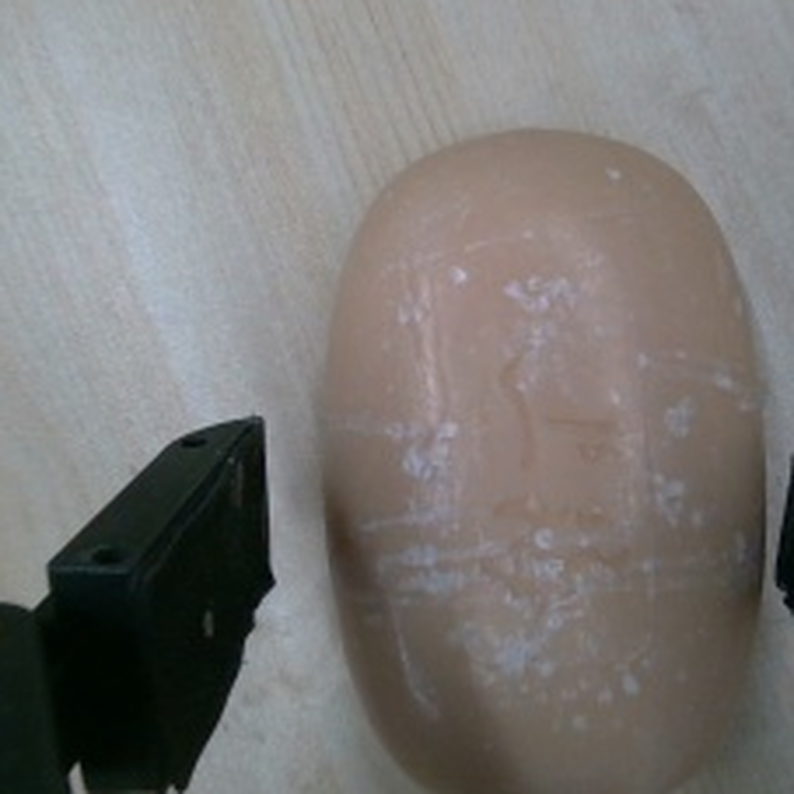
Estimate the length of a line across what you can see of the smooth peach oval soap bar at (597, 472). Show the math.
True span ~ 5.6 cm
Edge pixels: (327, 472), (760, 472)
Apparent span = 760 - 327 = 433 px
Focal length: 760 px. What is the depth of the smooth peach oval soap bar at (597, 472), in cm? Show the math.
Depth = focal length * true span / apparent span = 760 * 5.6 / 433 = 9.8 cm
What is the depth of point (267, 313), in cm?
12.0
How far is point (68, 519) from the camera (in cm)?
12.1
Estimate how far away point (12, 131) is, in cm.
12.0
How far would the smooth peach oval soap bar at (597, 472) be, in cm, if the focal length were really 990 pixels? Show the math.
Depth = focal length * true span / apparent span = 990 * 5.6 / 433 = 12.8 cm
